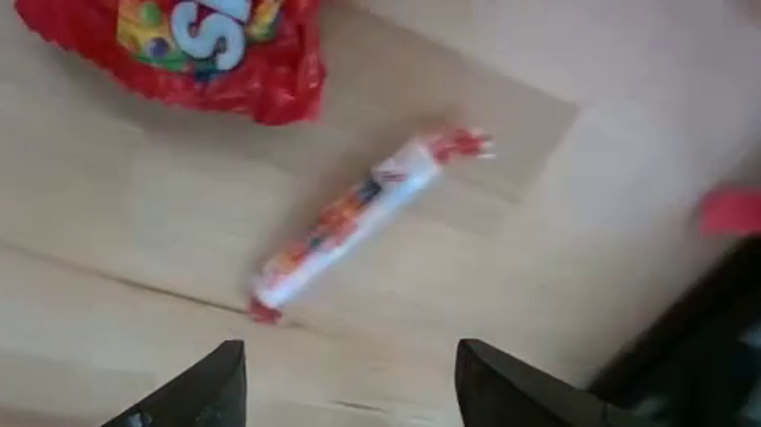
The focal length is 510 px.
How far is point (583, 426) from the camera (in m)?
0.070
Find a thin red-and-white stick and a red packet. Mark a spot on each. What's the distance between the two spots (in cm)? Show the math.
Thin red-and-white stick: pixel (358, 213), depth ≈ 14.4 cm
Red packet: pixel (194, 46), depth ≈ 10.5 cm
Difference in the image plane ≈ 4.7 cm
Depth difference = 14.4 - 10.5 = 3.9 cm
Distance = sqrt(difference in the image plane^2 + depth difference^2) = sqrt(4.7^2 + 3.9^2) = 6.1 cm
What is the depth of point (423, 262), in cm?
16.5
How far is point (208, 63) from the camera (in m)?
0.108
